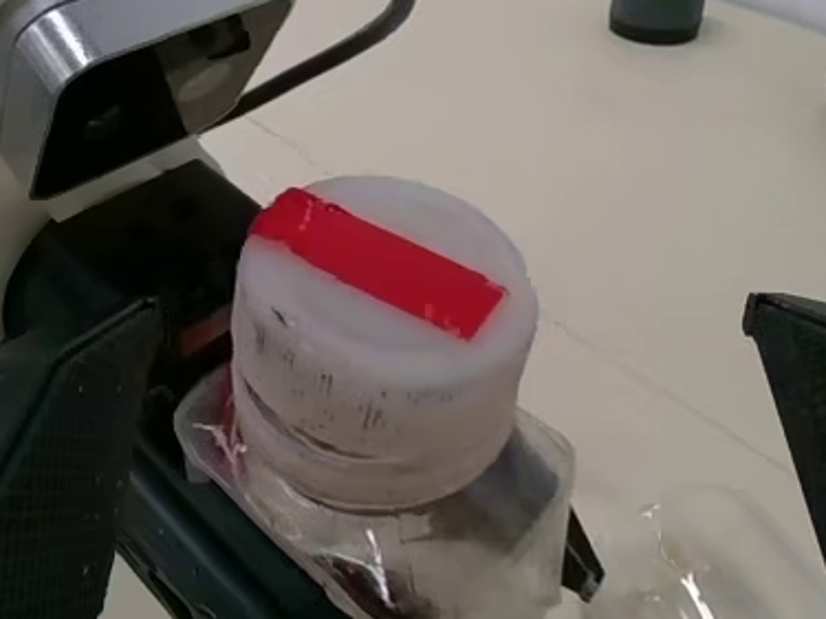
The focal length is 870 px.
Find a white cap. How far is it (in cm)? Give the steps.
Position in the image: (371, 406)
Edges: (233, 324), (526, 363)
Size in the image = sqrt((526 - 233)^2 + (363 - 324)^2) = 296 px
True size: about 3.8 cm
Distance = focal length * true size / size in the image = 870 * 3.8 / 296 = 11.2 cm
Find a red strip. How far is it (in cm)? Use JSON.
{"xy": [371, 258], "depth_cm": 11.0}
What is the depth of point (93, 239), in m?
0.15
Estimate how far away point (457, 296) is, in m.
0.11
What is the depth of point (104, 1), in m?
0.11
